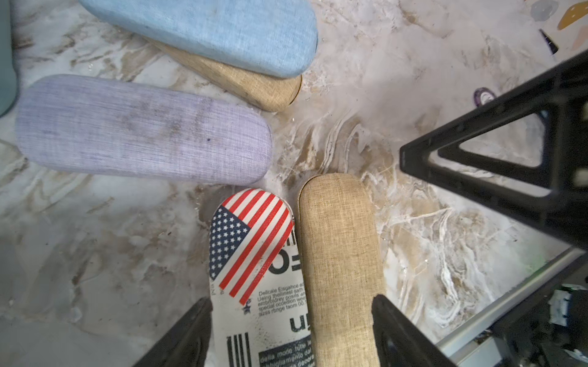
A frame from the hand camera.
Tell me the along-axis distance from the gripper's tips to the flag-print case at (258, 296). I need it in centimeters. Just the number. 2.7
How far must the arm move sideways so the gripper is aligned with the flag-print case in centimeters? Just the number. Use signs: + is right. -2.1
